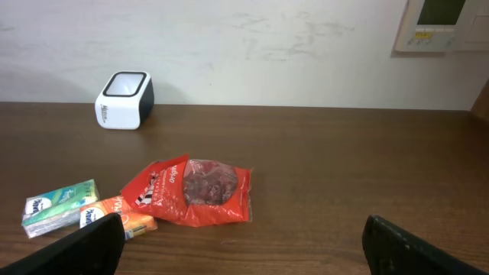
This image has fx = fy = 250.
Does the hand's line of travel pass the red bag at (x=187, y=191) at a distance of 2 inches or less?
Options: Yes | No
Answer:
No
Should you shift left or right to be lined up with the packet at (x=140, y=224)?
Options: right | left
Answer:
left
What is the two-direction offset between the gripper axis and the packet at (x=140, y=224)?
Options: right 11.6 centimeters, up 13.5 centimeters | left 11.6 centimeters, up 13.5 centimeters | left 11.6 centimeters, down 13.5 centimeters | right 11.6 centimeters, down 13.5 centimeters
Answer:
left 11.6 centimeters, down 13.5 centimeters
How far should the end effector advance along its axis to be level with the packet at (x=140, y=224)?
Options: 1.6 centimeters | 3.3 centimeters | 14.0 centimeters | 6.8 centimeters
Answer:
14.0 centimeters
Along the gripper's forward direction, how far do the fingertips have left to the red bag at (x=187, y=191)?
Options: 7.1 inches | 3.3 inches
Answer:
7.1 inches
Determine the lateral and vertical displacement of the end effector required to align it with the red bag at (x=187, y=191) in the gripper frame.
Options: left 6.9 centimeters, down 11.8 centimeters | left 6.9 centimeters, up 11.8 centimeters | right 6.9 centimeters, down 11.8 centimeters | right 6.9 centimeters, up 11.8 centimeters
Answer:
left 6.9 centimeters, down 11.8 centimeters
